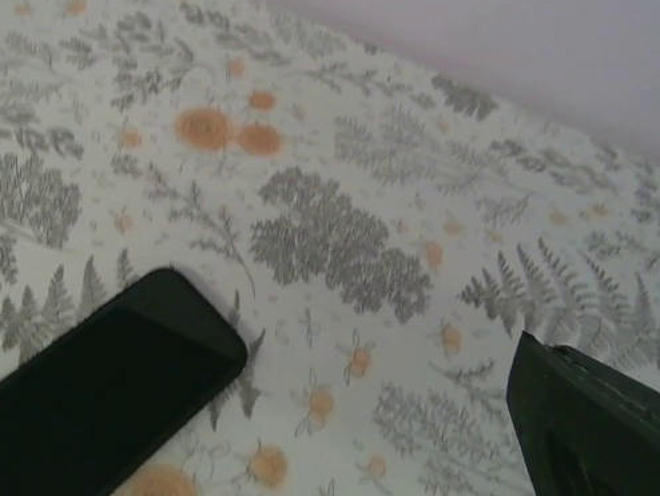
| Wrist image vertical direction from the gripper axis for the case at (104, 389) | Down |
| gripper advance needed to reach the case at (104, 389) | 14.5 cm |
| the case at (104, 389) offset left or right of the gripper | Left by 7.9 cm |
